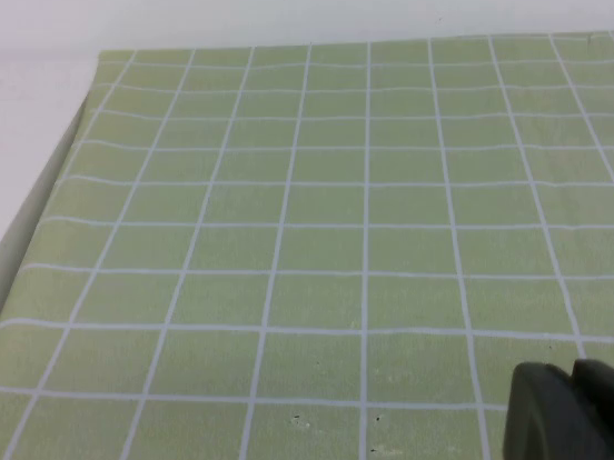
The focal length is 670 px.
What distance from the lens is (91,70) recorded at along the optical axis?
0.587 metres

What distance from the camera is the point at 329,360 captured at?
320 millimetres

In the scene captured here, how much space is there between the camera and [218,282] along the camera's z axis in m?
0.368

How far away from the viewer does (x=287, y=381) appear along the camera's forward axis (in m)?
0.312

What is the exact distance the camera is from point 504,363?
312mm

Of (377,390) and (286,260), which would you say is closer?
(377,390)

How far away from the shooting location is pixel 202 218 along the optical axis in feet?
1.358

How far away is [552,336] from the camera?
324mm

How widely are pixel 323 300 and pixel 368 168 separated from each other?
0.411 feet

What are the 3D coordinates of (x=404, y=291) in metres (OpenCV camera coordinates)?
(0.051, 0.033, 0.353)

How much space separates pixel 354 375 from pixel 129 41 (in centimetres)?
42.3

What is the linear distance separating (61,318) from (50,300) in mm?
17

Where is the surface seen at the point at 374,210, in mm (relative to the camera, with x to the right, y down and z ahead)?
(41, -12, 409)

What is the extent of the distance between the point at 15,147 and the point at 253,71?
0.647 ft

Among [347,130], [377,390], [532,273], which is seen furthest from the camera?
[347,130]

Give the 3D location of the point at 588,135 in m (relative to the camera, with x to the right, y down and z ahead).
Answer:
(0.188, -0.064, 0.456)

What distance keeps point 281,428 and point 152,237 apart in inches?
6.32

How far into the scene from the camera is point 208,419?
0.298 metres

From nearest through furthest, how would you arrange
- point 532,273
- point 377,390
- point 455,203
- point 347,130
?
point 377,390, point 532,273, point 455,203, point 347,130

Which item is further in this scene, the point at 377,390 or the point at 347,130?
the point at 347,130

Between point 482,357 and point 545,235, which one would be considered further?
point 545,235

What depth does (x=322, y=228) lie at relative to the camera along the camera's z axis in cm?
39.9

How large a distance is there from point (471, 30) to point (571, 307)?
334 mm
